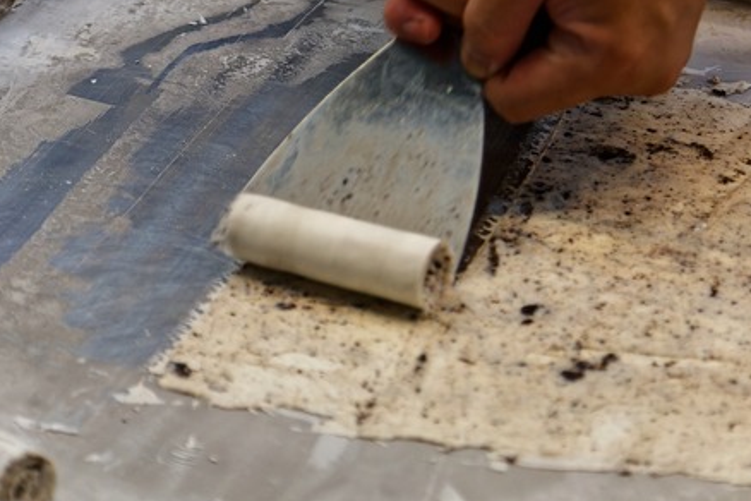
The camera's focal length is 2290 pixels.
Q1. Less than 200 cm from the camera: is that where the stainless steel scraper seen at <390, 146> is?
A1. Yes.

Q2. How far apart are the stainless steel scraper seen at <390, 146> and the surface at <414, 7> in real space, point to point?
A2. 5.6 cm.

Q3. Which sits closer to the camera, the surface at <414, 7> or the surface at <304, 6>, in this frame?
A3. The surface at <414, 7>.

Q4. Estimate depth: the surface at <225, 458>.
A4. 79.9 cm.

Q5. Estimate how far the surface at <225, 458> lies from the surface at <304, 6> in the physical scene.
A5. 28.9 cm.

Q6. depth of the surface at <568, 208>
A6. 89.3 cm.

